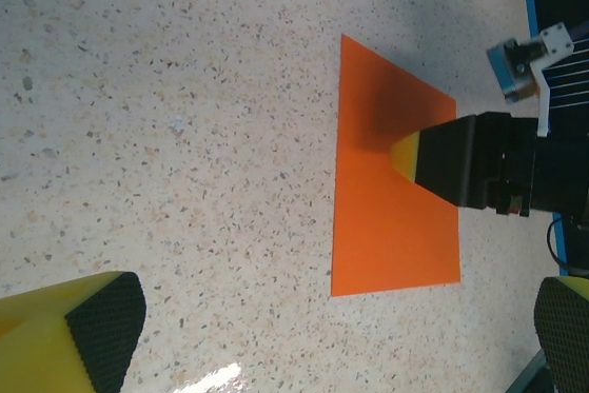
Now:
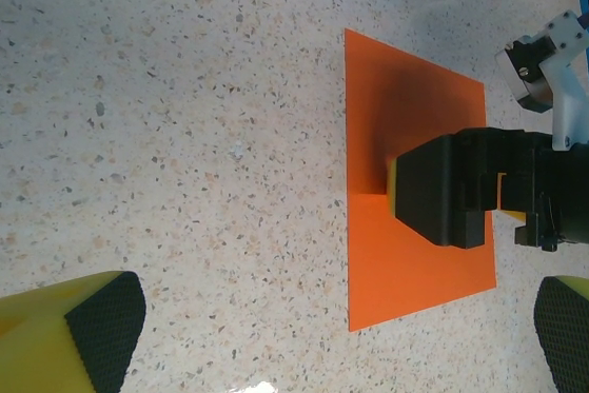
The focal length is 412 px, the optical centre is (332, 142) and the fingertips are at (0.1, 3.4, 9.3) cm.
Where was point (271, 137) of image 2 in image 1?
[212, 111]
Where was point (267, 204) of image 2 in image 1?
[210, 177]
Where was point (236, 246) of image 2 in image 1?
[180, 218]
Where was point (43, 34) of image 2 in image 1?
out of view
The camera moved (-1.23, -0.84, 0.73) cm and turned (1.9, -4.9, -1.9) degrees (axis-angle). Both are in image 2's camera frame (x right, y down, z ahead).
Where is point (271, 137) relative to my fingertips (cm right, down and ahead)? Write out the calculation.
Match in image 1: (212, 111)
Lens distortion: small
With the camera's turn undone = (212, 111) rotated by (-1.9, 4.9, 1.9) degrees = (250, 122)
Shift in x = 250 - 271 = -21 px
Pixels from centre = 250 - 332 = -82 px
Depth = (focal length * move right - pixels from centre * move ahead) / shift = (412 * (-1.23) - (-82) * 0.73) / (-21) = (-506.76 - (-59.86)) / (-21) = -446.9 / (-21) = 21.3 cm
Right of the camera = (x - centre x) * depth / focal length = (271 - 332) * 21.3 / 412 = -3.2 cm
Down from the camera = (y - centre y) * depth / focal length = (137 - 142) * 21.3 / 412 = -0.3 cm
Offset = (right, down, depth) - fingertips = (-3.2, -0.3, 21.3) - (0.1, 3.4, 9.3) = (-3.3, -3.7, 12.0) cm
Between the fingers? no
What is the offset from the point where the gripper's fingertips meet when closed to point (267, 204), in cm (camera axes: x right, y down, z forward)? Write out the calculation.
Match in image 1: (210, 177)
Lens distortion: small
With the camera's turn undone = (210, 177) rotated by (-1.9, 4.9, 1.9) degrees = (246, 186)
Shift in x = 246 - 267 = -21 px
Pixels from centre = 246 - 332 = -86 px
Depth = (focal length * move right - pixels from centre * move ahead) / shift = (412 * (-1.23) - (-86) * 0.73) / (-21) = (-506.76 - (-62.78)) / (-21) = -443.98 / (-21) = 21.1 cm
Right of the camera = (x - centre x) * depth / focal length = (267 - 332) * 21.1 / 412 = -3.3 cm
Down from the camera = (y - centre y) * depth / focal length = (204 - 142) * 21.1 / 412 = 3.2 cm
Offset = (right, down, depth) - fingertips = (-3.3, 3.2, 21.1) - (0.1, 3.4, 9.3) = (-3.4, -0.2, 11.8) cm
Between the fingers? no
